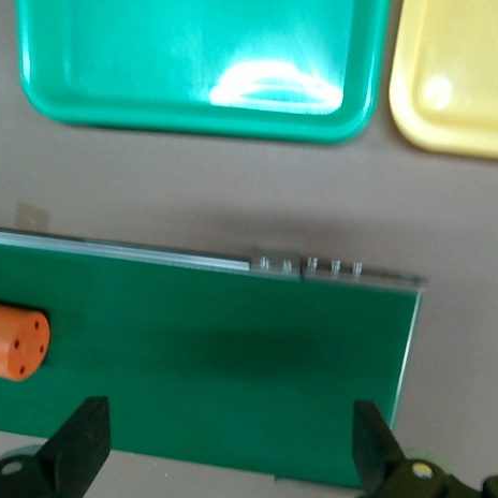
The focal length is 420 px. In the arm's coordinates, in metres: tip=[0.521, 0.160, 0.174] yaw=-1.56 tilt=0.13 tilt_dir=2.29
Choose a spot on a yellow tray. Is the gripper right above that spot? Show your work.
Yellow tray: pixel (497, 77)
Where the gripper would land: (261, 316)
Gap right in the image ~ 0.161 m
Gap up in the image ~ 0.156 m
Image right, in the arm's axes = (cos(yaw), sin(yaw)) = (cos(-1.56), sin(-1.56)) = (0.011, -1.000)
Image up, in the arm's axes = (-sin(yaw), cos(yaw)) = (1.000, 0.011)
Move = gap right * image right + gap up * image up = 0.161 * (0.011, -1.000) + 0.156 * (1.000, 0.011) = (0.158, -0.159) m
Target = tip + move = (0.521, 0.160) + (0.158, -0.159) = (0.679, 0.001) m
Length of the move = sqrt(0.158**2 + (-0.159)**2) = 0.224 m
Lined up (within 0.02 m)? 0.224 >= 0.02, so no
